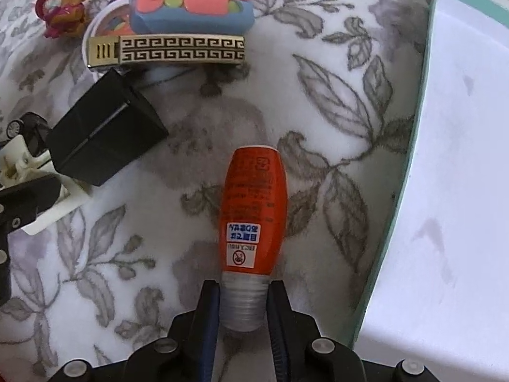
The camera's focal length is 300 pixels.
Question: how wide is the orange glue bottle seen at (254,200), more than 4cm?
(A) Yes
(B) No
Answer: B

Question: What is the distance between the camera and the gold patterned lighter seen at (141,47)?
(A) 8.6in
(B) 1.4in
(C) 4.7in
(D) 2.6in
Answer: C

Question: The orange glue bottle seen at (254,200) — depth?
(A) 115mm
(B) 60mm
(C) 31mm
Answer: A

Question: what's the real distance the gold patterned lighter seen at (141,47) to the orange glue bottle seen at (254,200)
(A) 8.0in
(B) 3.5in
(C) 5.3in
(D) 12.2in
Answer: B

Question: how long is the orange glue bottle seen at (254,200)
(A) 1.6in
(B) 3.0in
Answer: B

